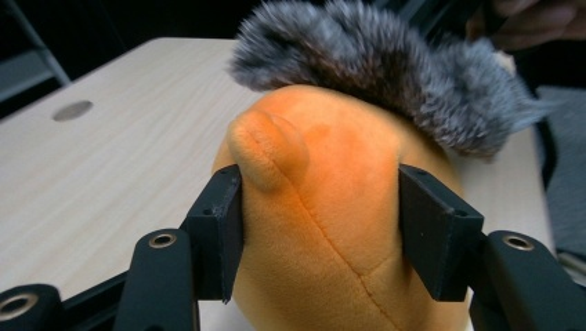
> How much distance separates the camera from the orange plush at <325, 207>?
A) 79 mm B) 140 mm
A
> What's the distance to point <257, 232> from the camera position?
A) 39 mm B) 83 mm
B
> Which is nearer to the camera, would you say: point <42, 126> or point <21, 271>?
A) point <42, 126> B) point <21, 271>
B
> Answer this for the image: point <342, 191> closer to the camera than point <25, 253>?
A) Yes B) No
A
> Estimate depth: point <274, 164>.
A) 117 mm B) 79 mm C) 173 mm
B
> Is point <115, 75> more than 800 mm from where the picture was taken?
A) No B) Yes
A
> I need the actual distance from the orange plush at <325, 207> to point <342, 191>, not the on-screen one. Use mm.
6 mm
